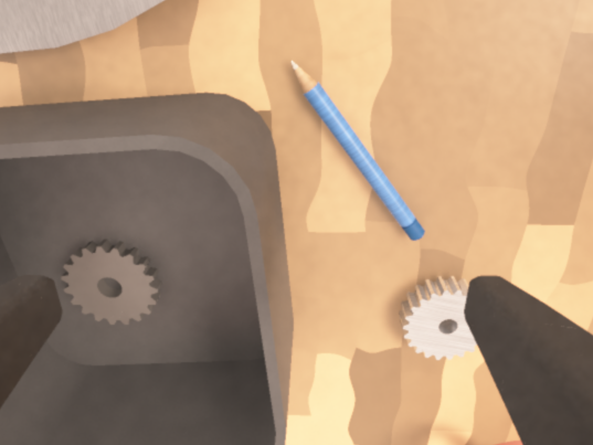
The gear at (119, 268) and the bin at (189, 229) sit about 0.040m from each other.
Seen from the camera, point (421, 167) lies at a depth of 0.189m.
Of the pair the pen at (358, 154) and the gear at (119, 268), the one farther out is the gear.
